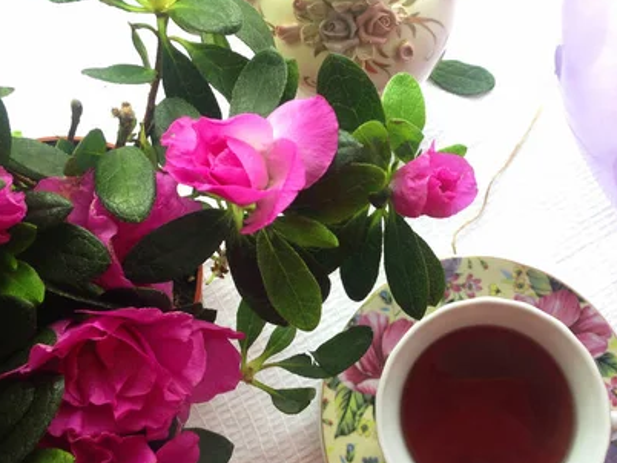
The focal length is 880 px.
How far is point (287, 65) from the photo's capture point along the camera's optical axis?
1.18 ft

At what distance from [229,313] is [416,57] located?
222mm

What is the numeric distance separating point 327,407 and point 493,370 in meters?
0.12

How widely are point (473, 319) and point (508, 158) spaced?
143 mm

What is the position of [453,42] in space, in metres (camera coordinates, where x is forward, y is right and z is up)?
(0.68, 0.11, 0.15)

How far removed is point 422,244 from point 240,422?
26 cm

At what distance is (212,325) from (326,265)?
0.23ft

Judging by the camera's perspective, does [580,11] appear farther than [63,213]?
Yes

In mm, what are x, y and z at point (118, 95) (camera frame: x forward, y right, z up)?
(666, -141, 101)

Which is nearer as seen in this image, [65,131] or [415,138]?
[415,138]

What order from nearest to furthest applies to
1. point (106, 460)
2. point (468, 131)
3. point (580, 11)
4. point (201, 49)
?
point (106, 460)
point (201, 49)
point (580, 11)
point (468, 131)

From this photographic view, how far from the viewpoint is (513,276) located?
614 mm

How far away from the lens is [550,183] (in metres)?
0.65

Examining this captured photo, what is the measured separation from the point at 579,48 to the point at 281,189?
299 mm

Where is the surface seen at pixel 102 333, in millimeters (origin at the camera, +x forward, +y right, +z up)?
(314, -72, -36)

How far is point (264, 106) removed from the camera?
342mm

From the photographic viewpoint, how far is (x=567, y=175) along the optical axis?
648 mm

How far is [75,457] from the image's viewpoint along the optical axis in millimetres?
322

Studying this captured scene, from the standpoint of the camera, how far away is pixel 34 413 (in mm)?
318

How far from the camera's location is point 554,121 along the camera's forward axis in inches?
26.0

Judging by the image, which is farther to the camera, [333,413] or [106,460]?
[333,413]

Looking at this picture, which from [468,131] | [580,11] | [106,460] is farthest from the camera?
[468,131]

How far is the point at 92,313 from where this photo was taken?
322 millimetres
